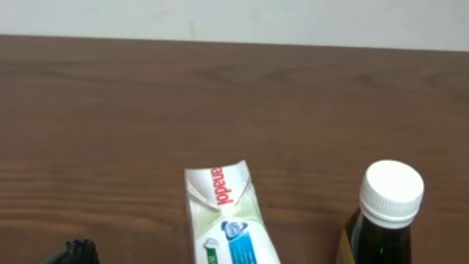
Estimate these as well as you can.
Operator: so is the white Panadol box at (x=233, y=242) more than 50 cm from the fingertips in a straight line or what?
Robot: no
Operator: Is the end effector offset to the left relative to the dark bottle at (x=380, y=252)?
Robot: yes
